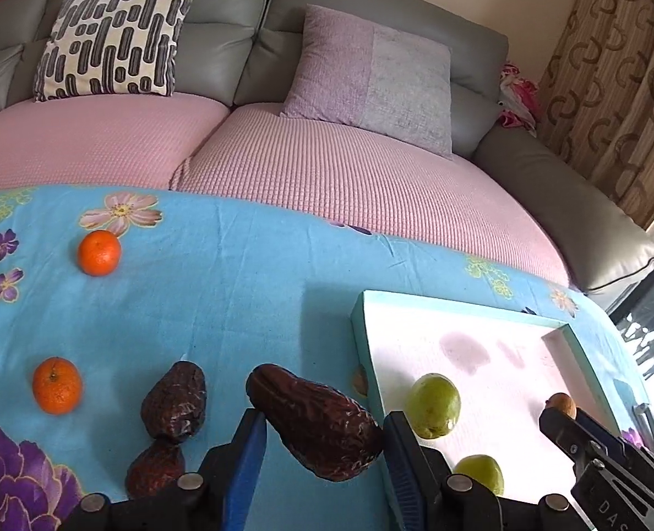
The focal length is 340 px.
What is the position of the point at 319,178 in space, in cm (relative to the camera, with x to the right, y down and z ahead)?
(-1.0, -12.0, 45.2)

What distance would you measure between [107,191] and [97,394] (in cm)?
23.6

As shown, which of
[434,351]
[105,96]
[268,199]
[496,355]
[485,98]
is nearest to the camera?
[434,351]

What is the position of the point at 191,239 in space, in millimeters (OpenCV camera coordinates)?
(-120, -27, 285)

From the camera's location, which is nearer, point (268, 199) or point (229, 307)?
point (229, 307)

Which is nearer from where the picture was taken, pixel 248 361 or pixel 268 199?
pixel 248 361

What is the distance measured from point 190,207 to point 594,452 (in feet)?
1.232

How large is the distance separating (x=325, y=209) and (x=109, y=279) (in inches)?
10.52

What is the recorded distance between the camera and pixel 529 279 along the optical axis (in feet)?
1.425

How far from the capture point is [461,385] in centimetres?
24.7

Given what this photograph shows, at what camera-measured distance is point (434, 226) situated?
0.466 meters

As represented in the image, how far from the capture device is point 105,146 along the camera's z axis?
398mm

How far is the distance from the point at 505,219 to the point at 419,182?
18.1 cm

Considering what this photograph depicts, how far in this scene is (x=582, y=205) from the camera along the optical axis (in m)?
0.602

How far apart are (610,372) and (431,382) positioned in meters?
0.369

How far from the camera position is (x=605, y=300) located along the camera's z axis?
576 millimetres

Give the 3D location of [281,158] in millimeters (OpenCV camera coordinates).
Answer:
(-64, -156, 470)

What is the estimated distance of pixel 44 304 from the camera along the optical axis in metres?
0.189

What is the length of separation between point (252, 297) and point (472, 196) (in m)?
0.482

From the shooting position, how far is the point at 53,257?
222mm

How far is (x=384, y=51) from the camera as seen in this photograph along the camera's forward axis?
0.664 m

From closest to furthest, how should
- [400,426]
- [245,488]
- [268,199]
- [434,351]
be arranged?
[245,488], [400,426], [434,351], [268,199]

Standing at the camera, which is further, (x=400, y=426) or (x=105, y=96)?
(x=105, y=96)
